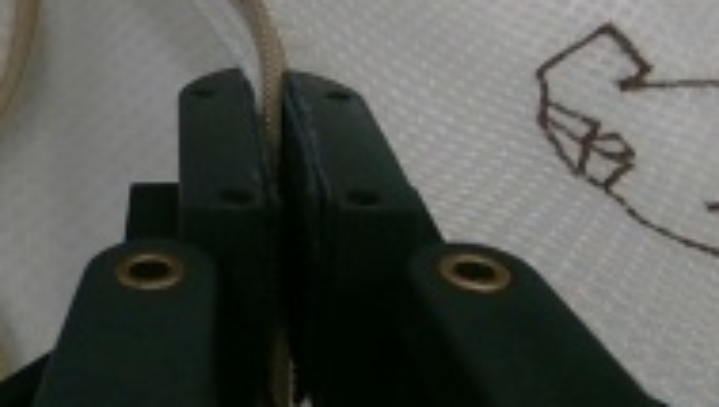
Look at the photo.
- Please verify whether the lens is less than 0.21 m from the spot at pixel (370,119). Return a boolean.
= True
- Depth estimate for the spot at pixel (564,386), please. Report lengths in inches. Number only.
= 2.4
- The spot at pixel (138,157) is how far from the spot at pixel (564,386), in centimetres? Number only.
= 11.7
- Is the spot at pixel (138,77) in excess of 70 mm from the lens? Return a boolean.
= True
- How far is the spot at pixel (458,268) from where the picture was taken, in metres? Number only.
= 0.075
